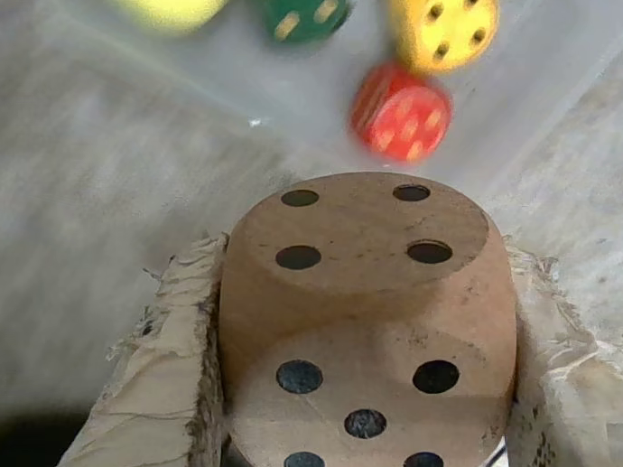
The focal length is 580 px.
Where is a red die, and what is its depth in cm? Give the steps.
Pixel: (399, 116)
Endpoints: (357, 93), (443, 136)
Size in pixels = sqrt((443 - 357)**2 + (136 - 93)**2) = 96 px
Real size ~ 6.0 cm
Depth = focal length * real size / size in pixels = 580 * 6.0 / 96 = 36.2 cm
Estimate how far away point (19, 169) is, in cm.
37.2
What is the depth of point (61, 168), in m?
0.376
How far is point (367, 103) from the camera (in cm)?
35.4
